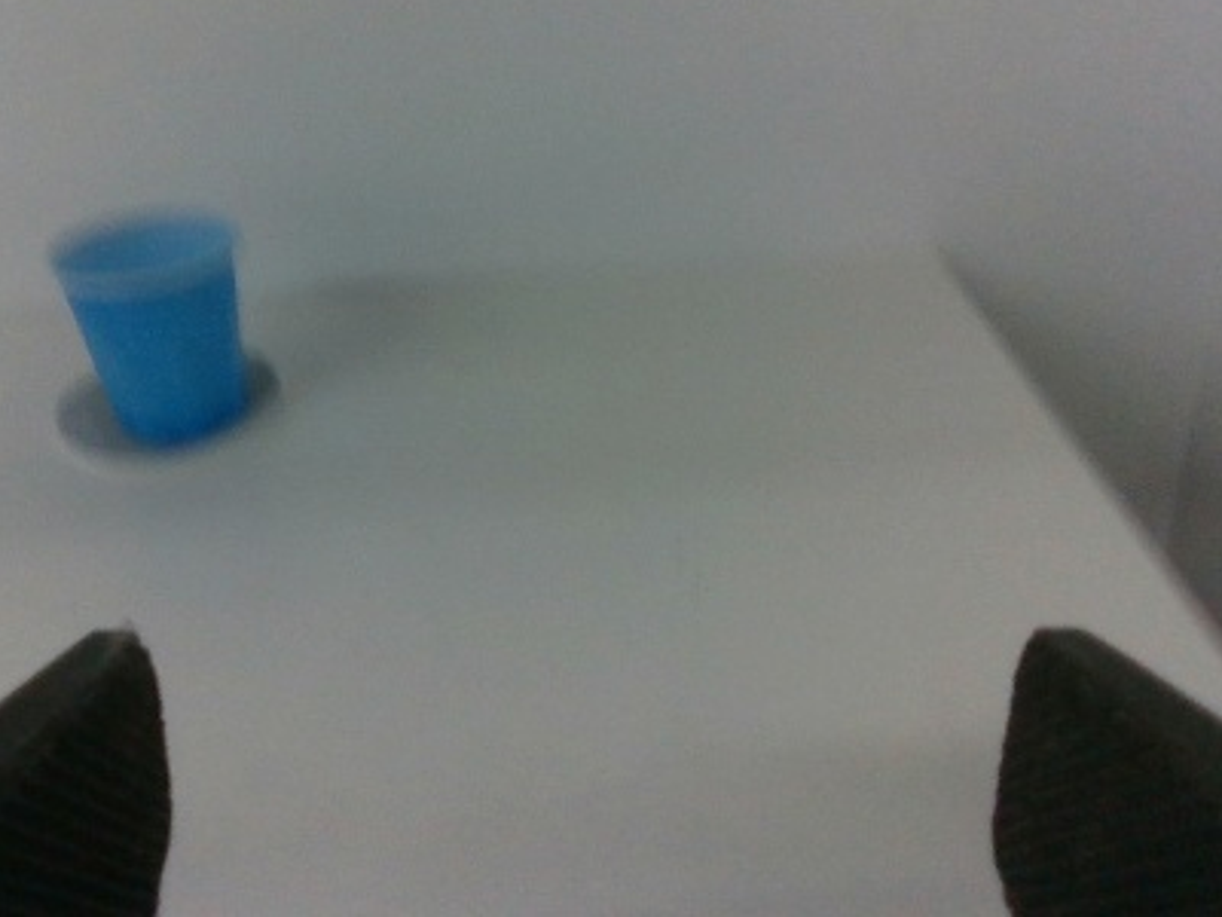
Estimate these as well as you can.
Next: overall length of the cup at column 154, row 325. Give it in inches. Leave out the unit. 3.7
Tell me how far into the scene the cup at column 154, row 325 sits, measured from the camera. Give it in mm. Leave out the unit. 510
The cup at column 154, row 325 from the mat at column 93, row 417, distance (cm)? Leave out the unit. 8.3
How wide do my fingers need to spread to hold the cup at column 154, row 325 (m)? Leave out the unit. 0.058
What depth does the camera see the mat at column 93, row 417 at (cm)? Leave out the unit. 57.3
